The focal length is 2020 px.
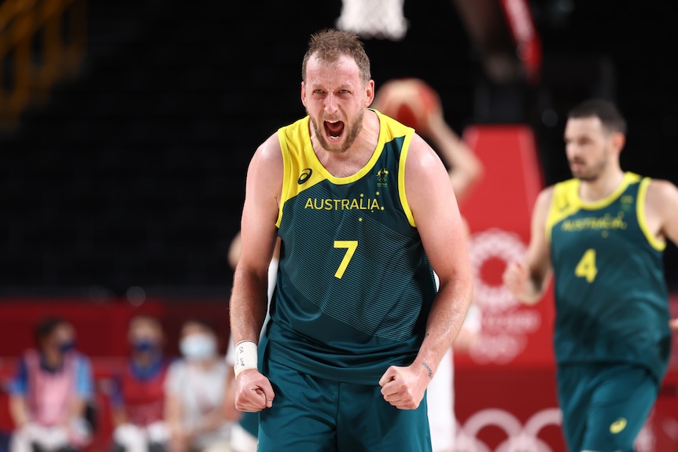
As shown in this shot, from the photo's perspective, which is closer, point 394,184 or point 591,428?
point 394,184

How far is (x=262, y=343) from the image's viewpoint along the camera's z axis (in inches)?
304

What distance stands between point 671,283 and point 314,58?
20.4 meters

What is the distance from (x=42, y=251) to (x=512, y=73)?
35.6 ft

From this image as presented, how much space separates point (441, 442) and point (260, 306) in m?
4.62

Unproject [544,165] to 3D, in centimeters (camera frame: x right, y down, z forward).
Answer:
(282, -83, 2772)

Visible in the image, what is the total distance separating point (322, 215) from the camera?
7.22m

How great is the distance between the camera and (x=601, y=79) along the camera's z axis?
21.0m

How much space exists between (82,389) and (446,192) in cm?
1378

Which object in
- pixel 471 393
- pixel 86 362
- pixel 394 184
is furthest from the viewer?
pixel 86 362

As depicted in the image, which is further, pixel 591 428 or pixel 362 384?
pixel 591 428

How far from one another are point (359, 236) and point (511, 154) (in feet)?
43.3

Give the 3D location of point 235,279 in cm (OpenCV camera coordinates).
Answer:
(-39, 20, 761)

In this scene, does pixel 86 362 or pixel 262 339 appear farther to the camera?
pixel 86 362

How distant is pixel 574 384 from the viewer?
38.0 feet

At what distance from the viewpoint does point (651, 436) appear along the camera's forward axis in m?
17.5

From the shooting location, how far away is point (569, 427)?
11.6m

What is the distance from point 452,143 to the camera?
14.8m

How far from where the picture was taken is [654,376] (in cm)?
1143

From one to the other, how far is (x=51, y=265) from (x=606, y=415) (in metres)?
19.2

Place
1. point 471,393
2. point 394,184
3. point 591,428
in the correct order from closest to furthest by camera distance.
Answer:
point 394,184 → point 591,428 → point 471,393

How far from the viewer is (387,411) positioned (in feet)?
23.7

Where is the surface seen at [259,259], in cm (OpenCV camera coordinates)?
(-30, 13, 754)
